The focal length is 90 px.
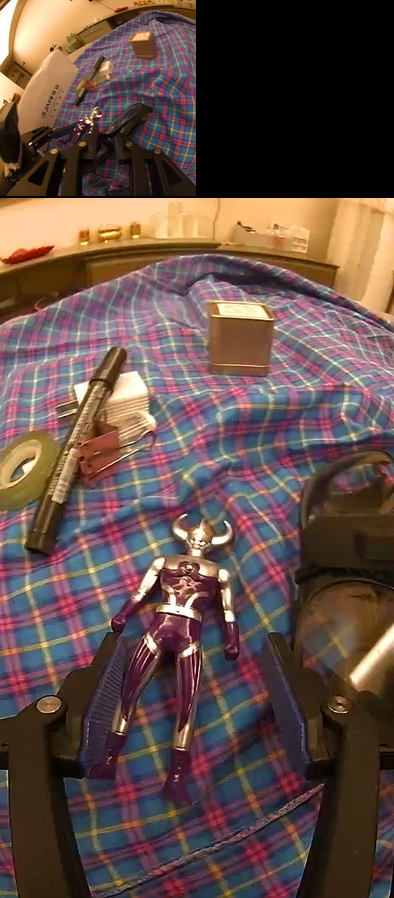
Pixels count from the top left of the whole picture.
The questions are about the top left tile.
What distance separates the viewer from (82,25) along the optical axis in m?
1.45

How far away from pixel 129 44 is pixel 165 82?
184 mm

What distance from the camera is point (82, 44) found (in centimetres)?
188.0

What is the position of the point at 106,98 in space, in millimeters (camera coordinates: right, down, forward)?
(15, 0, 168)

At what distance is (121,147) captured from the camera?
2.84 inches

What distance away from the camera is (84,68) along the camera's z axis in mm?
317

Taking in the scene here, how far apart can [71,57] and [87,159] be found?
57.2cm

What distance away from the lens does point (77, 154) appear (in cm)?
6.2

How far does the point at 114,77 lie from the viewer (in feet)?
0.66

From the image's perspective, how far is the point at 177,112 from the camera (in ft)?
0.27

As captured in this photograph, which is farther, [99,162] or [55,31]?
[55,31]

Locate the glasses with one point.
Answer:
(128, 119)

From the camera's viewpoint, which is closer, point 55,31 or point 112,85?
point 112,85

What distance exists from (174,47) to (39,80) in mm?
327

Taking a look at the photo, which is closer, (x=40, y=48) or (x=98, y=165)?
(x=98, y=165)

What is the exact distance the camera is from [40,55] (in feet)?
8.65

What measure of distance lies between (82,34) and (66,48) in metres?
0.59

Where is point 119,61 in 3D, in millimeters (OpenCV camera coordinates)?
(54, -95, 222)
